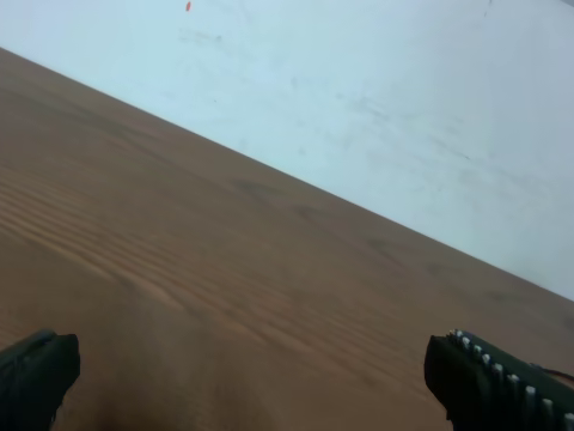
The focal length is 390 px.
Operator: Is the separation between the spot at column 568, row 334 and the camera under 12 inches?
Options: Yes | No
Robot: No
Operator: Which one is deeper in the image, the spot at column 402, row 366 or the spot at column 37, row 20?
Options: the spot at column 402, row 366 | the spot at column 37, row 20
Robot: the spot at column 37, row 20
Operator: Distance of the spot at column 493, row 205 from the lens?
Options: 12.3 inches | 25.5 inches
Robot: 25.5 inches
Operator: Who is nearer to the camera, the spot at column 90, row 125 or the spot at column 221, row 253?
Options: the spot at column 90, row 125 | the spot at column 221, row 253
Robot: the spot at column 221, row 253
